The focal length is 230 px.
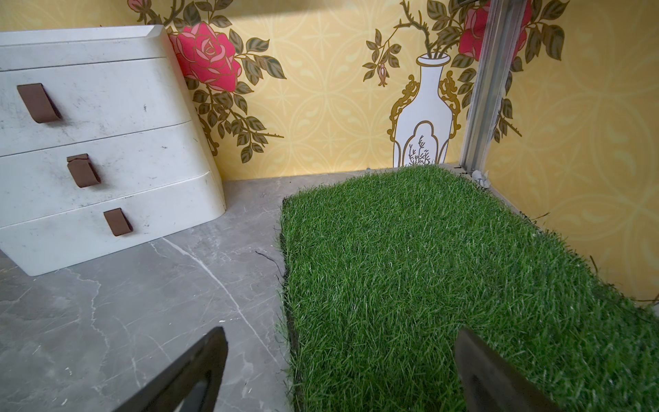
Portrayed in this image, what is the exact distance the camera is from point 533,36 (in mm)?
355

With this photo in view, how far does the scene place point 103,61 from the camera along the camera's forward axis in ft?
0.916

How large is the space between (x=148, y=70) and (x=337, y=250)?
334mm

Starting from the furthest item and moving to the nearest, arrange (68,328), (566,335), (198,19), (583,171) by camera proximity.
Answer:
(198,19), (583,171), (68,328), (566,335)

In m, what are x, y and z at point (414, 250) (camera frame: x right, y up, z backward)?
(0.103, -0.052, -0.303)

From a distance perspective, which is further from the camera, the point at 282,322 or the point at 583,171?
the point at 583,171

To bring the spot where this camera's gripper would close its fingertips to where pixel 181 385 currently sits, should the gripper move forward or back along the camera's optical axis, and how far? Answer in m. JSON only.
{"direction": "back", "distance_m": 0.026}

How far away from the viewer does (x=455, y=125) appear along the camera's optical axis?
0.526 meters

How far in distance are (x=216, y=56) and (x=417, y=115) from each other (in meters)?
0.417

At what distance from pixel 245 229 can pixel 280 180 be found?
179 millimetres

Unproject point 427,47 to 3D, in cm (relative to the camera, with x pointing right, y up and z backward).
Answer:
(17.7, 28.7, -44.6)

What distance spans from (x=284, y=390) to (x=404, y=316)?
0.127 meters

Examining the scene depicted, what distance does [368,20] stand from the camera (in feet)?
1.374

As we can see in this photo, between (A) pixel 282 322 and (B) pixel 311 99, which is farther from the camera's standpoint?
(B) pixel 311 99

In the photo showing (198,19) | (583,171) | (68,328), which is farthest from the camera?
(198,19)

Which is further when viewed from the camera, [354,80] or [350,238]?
[354,80]

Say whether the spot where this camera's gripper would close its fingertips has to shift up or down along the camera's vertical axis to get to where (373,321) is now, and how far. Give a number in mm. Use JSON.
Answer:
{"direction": "down", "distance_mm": 55}

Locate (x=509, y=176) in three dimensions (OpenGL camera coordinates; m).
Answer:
(0.326, 0.053, -0.434)

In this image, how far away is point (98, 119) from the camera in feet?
0.975

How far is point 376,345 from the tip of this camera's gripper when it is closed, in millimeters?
142

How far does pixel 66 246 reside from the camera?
33.1 centimetres

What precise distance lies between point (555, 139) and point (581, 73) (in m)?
0.082

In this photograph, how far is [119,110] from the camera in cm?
30.3

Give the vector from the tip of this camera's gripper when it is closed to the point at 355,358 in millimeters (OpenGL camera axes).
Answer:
(16, -76, -112)

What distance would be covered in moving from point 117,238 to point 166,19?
0.353m

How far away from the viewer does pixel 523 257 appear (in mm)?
286

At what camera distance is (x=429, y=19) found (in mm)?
423
